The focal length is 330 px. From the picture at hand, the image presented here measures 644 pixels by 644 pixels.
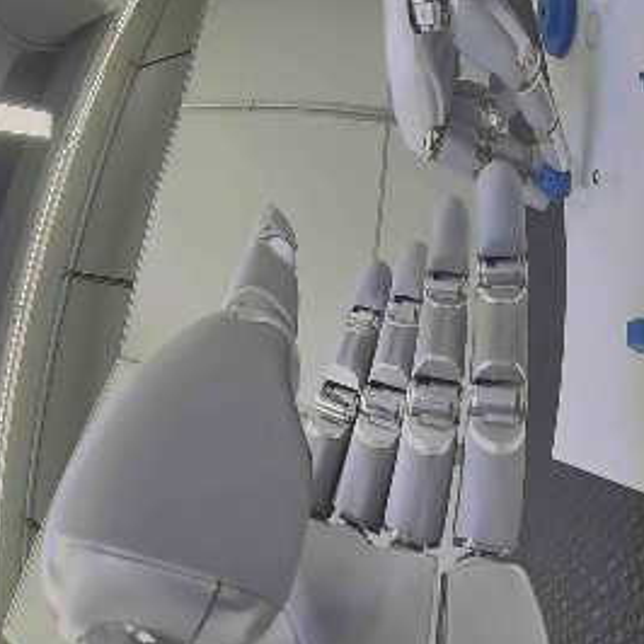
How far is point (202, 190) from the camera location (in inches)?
43.99

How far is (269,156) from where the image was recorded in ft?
3.56

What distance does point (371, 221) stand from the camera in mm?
1017

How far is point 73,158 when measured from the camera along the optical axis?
1.36m

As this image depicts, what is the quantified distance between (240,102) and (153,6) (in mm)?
1376

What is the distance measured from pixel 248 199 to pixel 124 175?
38.96 inches

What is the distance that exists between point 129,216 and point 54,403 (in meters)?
0.99

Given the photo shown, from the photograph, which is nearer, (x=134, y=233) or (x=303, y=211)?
(x=303, y=211)

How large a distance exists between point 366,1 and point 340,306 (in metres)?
0.99

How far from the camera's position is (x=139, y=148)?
5.016 ft

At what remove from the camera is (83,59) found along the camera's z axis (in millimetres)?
1295

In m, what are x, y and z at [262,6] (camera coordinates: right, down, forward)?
(-0.209, -1.088, 1.147)

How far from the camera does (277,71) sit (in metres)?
1.11

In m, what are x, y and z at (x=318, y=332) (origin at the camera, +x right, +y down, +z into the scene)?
(-0.011, 0.027, 1.008)

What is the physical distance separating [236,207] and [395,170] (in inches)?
21.58

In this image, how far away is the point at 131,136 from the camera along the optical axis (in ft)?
5.08

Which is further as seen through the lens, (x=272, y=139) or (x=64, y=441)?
(x=64, y=441)

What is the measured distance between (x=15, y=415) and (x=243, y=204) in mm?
1562

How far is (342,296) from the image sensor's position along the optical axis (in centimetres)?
100.6

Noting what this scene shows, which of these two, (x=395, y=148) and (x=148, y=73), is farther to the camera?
(x=148, y=73)

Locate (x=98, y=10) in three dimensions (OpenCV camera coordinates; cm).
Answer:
(-115.4, -140.3, 120.6)
